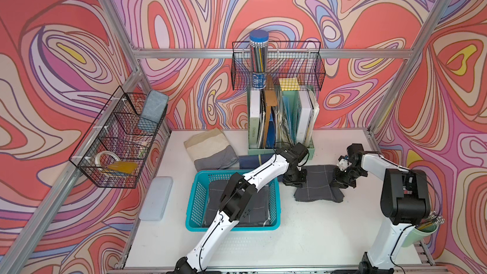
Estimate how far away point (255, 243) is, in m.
0.85
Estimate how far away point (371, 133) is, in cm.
127.1
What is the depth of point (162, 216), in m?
0.90
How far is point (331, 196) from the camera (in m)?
0.93
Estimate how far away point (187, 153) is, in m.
1.12
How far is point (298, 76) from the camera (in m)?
1.03
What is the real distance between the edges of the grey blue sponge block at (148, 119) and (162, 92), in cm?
11.8
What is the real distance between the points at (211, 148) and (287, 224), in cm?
53.5
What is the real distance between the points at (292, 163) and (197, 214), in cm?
43.7
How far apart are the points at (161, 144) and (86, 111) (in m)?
0.53
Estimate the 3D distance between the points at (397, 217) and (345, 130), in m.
0.80
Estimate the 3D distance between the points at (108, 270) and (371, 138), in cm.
138.9
